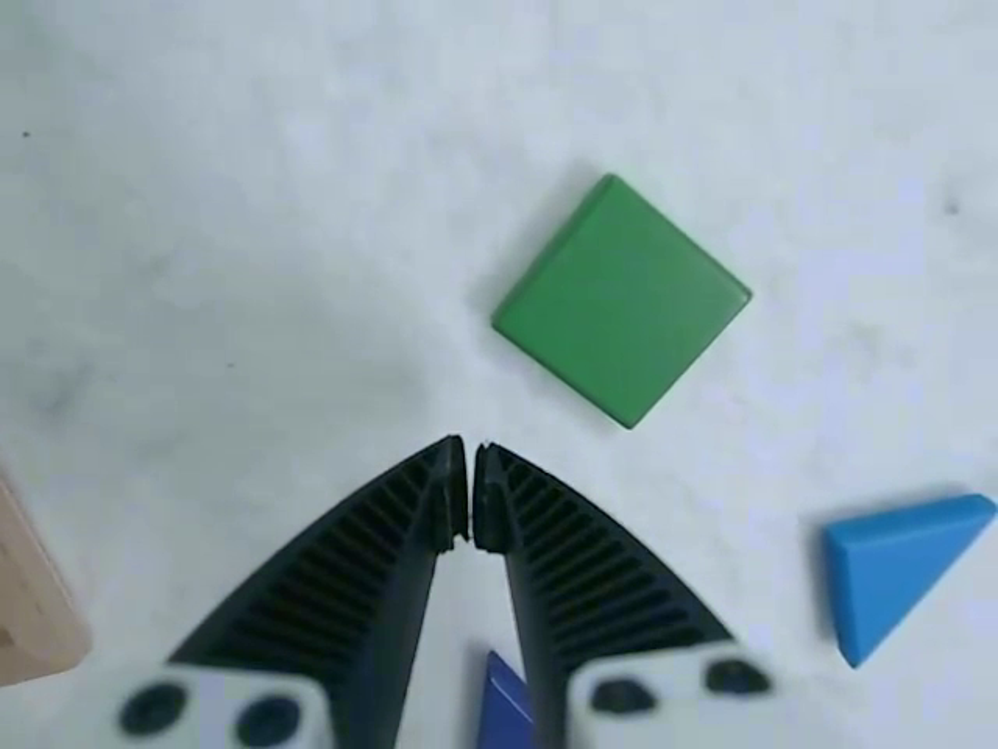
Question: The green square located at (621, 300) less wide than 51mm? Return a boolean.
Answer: true

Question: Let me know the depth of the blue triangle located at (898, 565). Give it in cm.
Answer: 15cm

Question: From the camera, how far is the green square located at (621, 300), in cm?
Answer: 14cm

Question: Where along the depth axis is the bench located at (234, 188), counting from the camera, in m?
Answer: 0.14m

